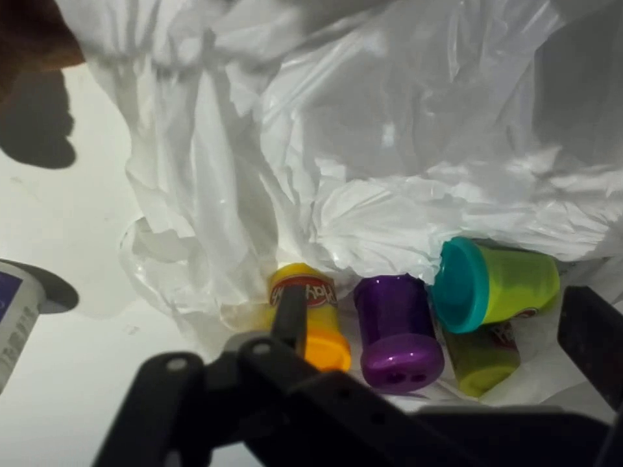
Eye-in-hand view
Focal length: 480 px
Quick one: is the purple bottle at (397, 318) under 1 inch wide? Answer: no
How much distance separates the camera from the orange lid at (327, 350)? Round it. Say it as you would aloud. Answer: ten inches
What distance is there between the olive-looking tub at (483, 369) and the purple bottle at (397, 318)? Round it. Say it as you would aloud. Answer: two inches
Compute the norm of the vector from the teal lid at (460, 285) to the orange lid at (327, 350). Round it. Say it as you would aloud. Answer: three inches
